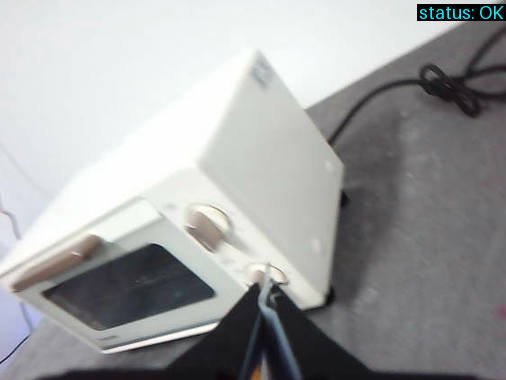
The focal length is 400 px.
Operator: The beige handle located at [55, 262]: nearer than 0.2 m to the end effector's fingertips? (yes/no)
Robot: no
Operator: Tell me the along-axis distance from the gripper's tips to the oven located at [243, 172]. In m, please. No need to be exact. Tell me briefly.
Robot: 0.20 m along the approach axis.
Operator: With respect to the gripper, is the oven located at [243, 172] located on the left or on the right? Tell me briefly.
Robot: Left.
